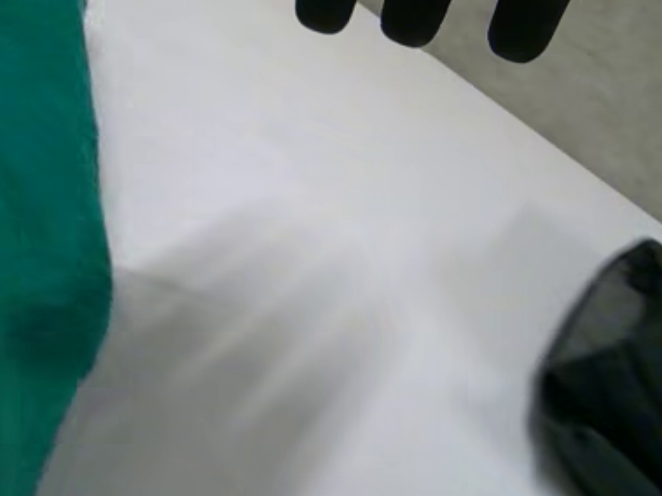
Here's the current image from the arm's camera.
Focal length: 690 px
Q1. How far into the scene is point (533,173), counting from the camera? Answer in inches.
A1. 22

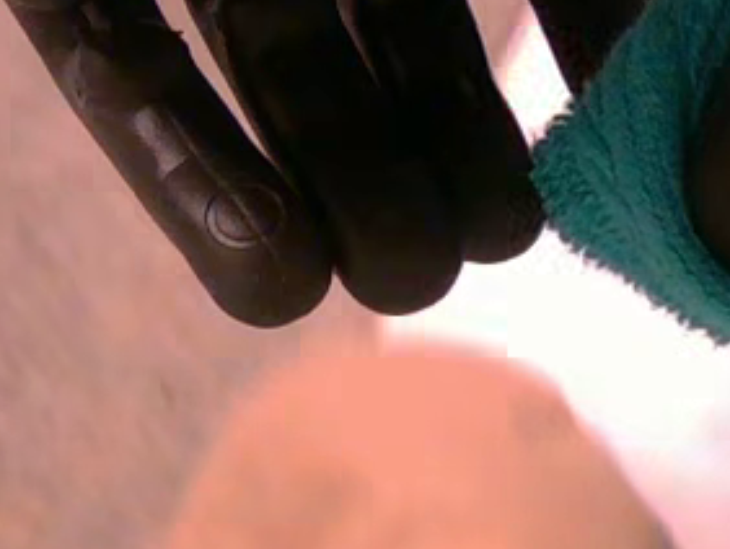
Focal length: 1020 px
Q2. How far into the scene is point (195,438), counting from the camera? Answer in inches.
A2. 24

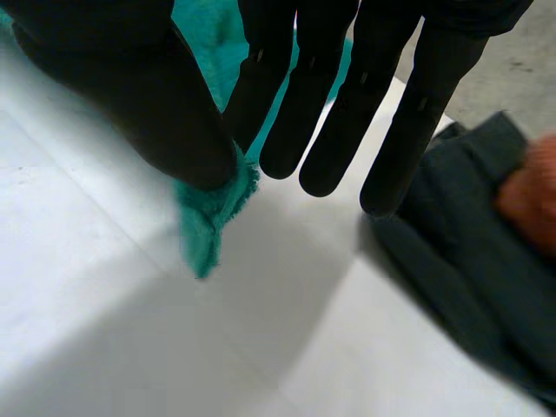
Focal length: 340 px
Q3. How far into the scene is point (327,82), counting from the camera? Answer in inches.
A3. 5

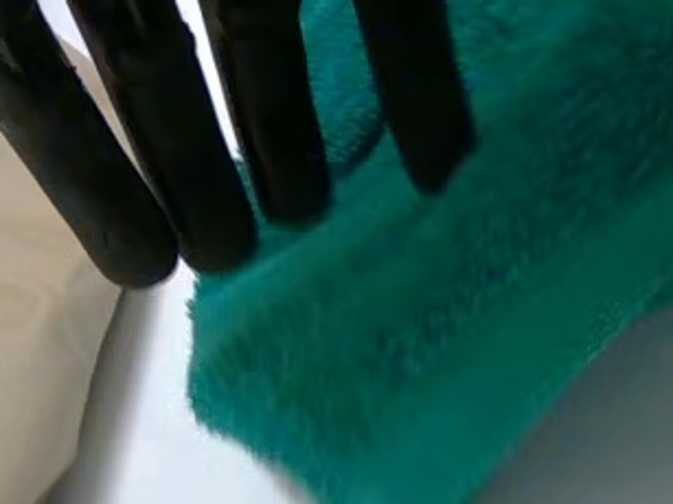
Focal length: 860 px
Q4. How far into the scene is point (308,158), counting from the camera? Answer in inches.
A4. 6

